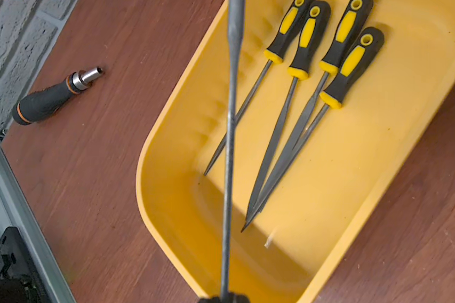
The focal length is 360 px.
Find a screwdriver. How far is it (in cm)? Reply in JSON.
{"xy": [371, 38], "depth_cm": 26.2}
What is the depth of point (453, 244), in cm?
21.6
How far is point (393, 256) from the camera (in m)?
0.231
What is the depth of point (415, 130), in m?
0.186
